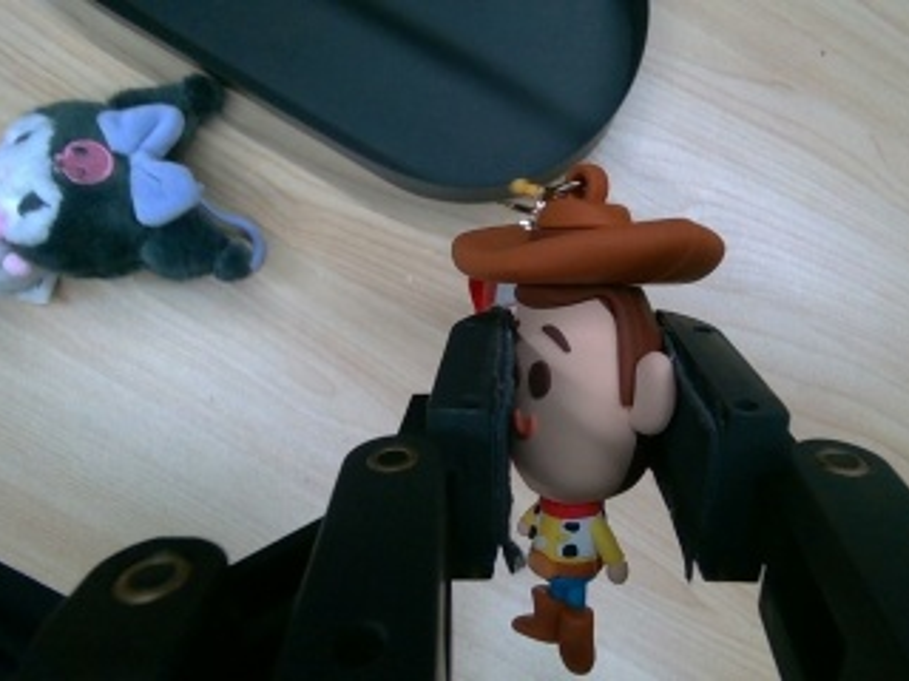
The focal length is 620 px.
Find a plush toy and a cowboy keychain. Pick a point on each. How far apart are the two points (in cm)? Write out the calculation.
Plush toy: at (98, 211), depth ≈ 22.6 cm
Cowboy keychain: at (578, 259), depth ≈ 8.9 cm
Offset across the image ≈ 17.0 cm
Depth offset = 22.6 − 8.9 = 13.7 cm
Total distance = √(offset across the image² + depth offset²) = √(17.0² + 13.7²) = 21.8 cm
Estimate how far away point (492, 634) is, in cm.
27.8
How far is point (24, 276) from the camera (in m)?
0.243
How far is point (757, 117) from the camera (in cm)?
28.9
